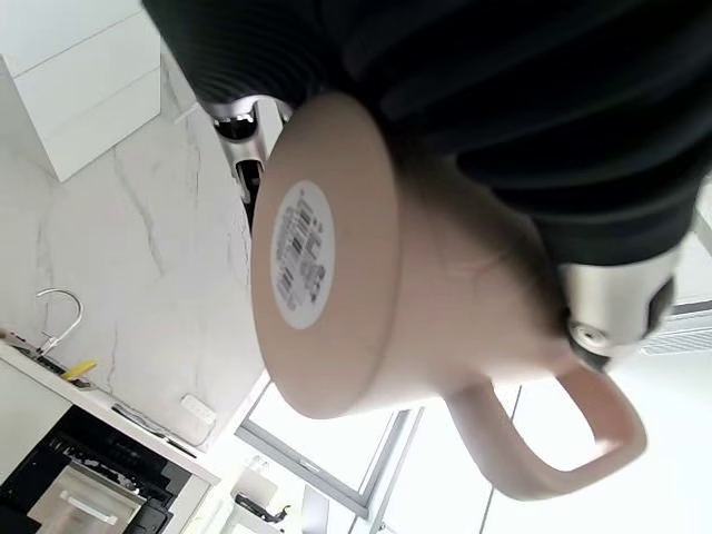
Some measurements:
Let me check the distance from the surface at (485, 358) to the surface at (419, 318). The distance is about 26 millimeters.
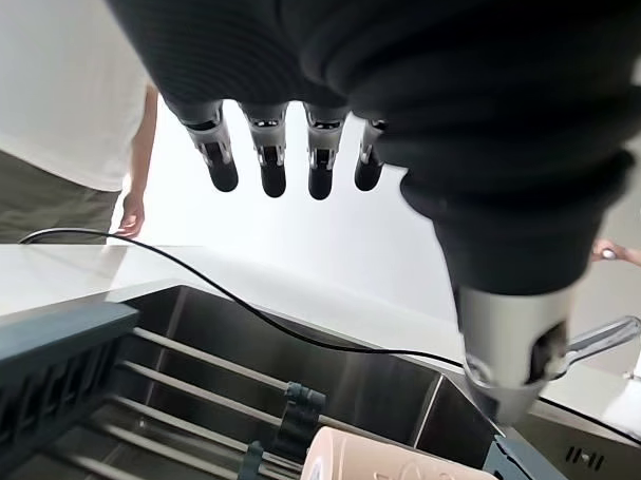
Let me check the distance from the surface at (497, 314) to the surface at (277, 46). The distance is about 85 millimeters.
